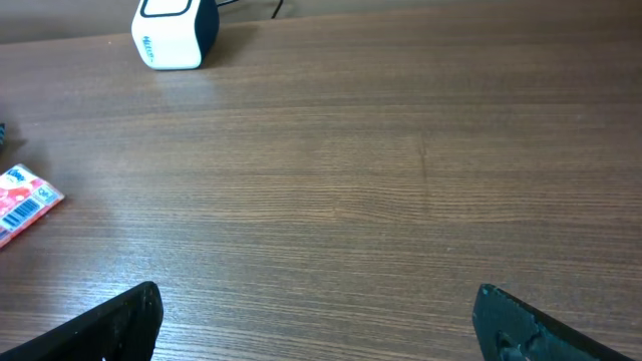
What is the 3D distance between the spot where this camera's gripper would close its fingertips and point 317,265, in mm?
146

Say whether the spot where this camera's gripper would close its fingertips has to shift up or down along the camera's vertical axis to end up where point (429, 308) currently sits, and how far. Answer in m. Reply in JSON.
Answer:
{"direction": "down", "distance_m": 0.048}

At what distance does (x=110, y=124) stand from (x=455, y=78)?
1.327ft

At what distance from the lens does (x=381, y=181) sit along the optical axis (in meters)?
0.281

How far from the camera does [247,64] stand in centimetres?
43.5

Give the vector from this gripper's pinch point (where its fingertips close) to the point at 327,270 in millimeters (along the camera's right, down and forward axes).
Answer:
(7, 31, 140)

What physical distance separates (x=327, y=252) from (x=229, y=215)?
0.092m

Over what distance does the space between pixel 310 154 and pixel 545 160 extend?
20.5 cm

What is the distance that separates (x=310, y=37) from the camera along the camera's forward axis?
18.32 inches

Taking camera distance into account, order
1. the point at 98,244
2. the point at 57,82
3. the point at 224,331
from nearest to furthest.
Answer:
the point at 224,331 < the point at 98,244 < the point at 57,82

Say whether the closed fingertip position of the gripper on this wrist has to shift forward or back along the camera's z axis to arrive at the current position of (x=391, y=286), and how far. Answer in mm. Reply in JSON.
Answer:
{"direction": "forward", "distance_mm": 127}

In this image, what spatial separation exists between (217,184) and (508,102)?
0.299 m

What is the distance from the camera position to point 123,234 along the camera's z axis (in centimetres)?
27.6

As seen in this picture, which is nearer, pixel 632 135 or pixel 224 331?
pixel 224 331

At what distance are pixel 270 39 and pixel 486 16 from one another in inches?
12.03

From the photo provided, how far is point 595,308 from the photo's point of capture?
0.198 metres

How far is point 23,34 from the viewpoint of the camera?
586mm

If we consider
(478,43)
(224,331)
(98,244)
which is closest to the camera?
(224,331)

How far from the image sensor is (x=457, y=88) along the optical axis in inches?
13.87

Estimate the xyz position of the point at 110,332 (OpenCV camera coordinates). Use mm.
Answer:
(-47, 34, 73)

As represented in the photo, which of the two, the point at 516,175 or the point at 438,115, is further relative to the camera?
the point at 438,115

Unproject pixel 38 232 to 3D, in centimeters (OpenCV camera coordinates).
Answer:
(-25.0, 4.7, 28.9)

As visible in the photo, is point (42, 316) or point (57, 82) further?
point (57, 82)

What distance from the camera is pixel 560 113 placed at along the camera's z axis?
31.0 cm

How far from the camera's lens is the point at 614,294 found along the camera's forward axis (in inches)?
7.95

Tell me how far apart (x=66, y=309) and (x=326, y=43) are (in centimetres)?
40.5

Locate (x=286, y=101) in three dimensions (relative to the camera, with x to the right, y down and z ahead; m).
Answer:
(-0.036, -0.089, 0.371)
